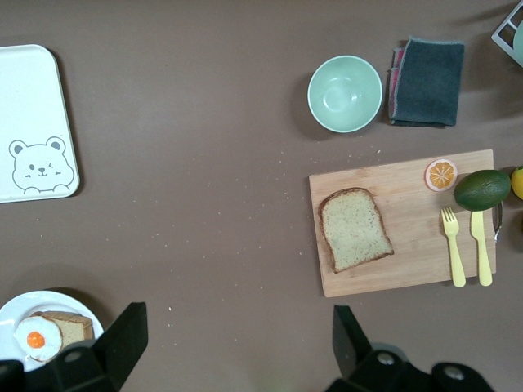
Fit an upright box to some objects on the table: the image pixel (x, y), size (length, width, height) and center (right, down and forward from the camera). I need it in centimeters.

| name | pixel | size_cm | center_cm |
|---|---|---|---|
| dark folded cloth | [424, 88] | [14.2, 11.9, 2.3] | [28.0, -19.3, 53.8] |
| mint green bowl | [344, 94] | [11.8, 11.3, 4.9] | [13.7, -16.9, 53.3] |

